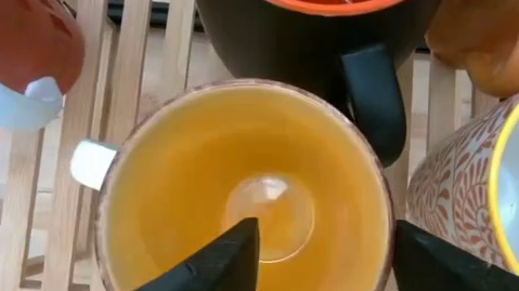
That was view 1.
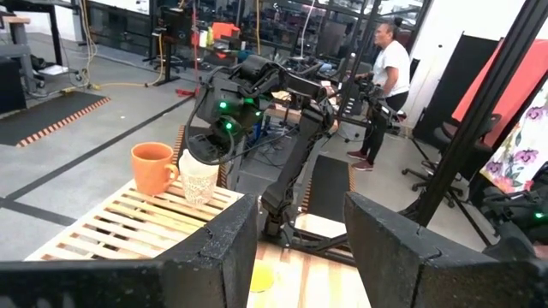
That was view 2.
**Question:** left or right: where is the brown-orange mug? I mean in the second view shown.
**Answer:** left

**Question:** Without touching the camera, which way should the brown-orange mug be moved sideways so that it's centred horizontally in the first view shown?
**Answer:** left

